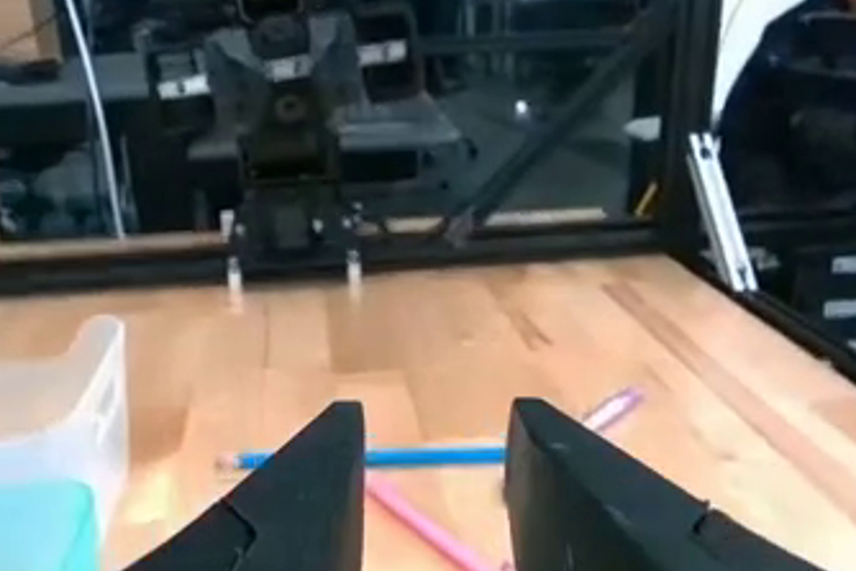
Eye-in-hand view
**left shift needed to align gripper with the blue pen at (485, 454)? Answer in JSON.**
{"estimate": false}

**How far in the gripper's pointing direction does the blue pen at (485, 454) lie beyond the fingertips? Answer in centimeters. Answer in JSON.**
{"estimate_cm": 29.8}

